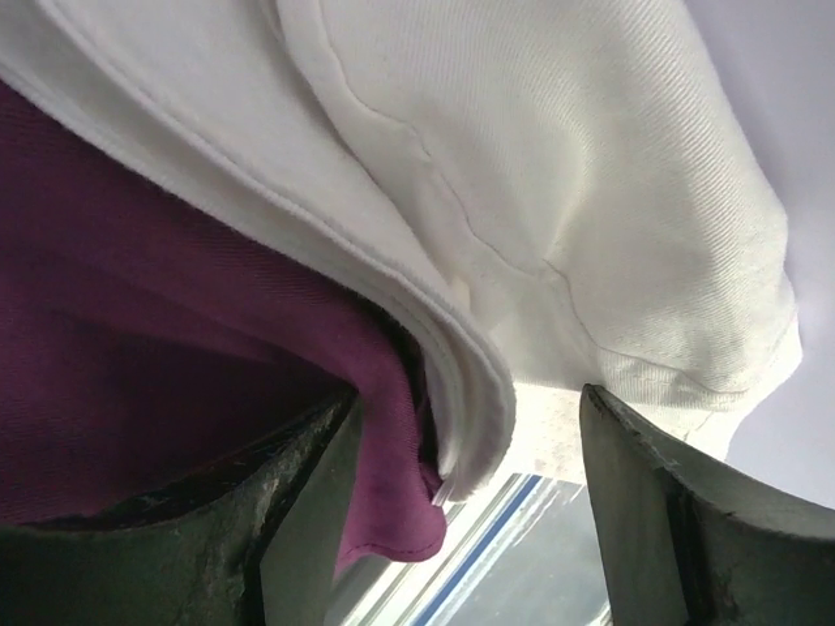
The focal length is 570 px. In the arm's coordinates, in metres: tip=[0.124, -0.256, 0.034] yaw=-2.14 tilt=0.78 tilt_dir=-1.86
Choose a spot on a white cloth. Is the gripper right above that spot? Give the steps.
White cloth: pixel (482, 153)
Where the gripper would land: (469, 394)
Gap right in the image ≈ 0.002 m
Gap up in the image ≈ 0.066 m
Image right, in the arm's axes = (cos(yaw), sin(yaw)) = (cos(-2.14), sin(-2.14)) = (-0.539, -0.842)
Image up, in the arm's axes = (-sin(yaw), cos(yaw)) = (0.842, -0.539)
Move = gap right × image right + gap up × image up = 0.002 × (-0.539, -0.842) + 0.066 × (0.842, -0.539) = (0.054, -0.037) m
New position = tip + move = (0.124, -0.256) + (0.054, -0.037) = (0.178, -0.293) m
Distance to move = √(0.054² + (-0.037)²) = 0.065 m
Lined up (within 0.02 m)? 0.065 ≥ 0.02, so no
